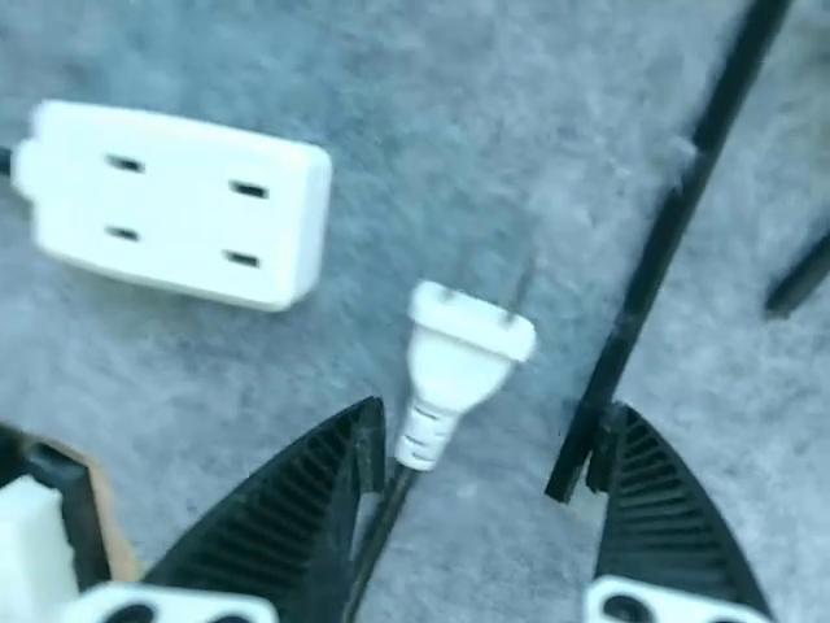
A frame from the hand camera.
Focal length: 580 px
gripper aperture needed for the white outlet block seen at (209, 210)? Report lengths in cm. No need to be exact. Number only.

3

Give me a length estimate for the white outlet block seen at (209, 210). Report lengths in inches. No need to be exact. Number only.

2

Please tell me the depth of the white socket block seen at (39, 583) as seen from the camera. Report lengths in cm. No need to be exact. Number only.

13

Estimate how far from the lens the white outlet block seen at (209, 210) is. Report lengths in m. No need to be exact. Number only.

0.10

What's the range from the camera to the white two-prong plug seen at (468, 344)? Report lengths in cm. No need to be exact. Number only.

11

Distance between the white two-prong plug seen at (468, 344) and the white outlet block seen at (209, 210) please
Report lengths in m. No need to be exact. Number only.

0.05

